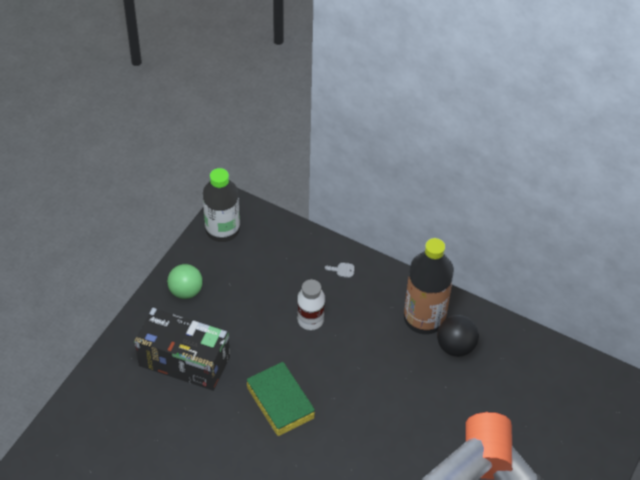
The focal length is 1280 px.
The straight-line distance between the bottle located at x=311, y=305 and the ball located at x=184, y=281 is 0.2 m.
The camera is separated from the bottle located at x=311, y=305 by 2.0 m.
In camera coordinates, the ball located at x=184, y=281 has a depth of 2.1 m.
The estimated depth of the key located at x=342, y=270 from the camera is 2.2 m.
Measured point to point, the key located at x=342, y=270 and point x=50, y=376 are 0.9 m apart.
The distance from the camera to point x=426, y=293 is 2.0 m.
